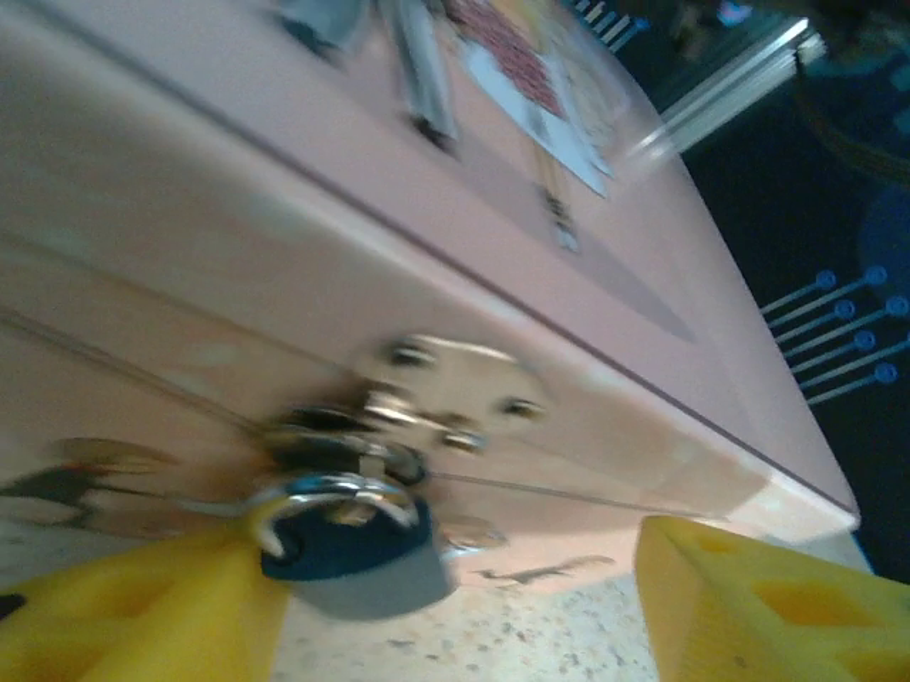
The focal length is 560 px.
Which way do you shift the gripper sideways to narrow the gap between it and the teal-blue padlock at (x=349, y=553)?
Options: right | left
Answer: left
For the teal-blue padlock at (x=349, y=553) to reach the metal hasp at (x=455, y=398), which vertical direction in the image does it need to move?
Options: up | down
Answer: up
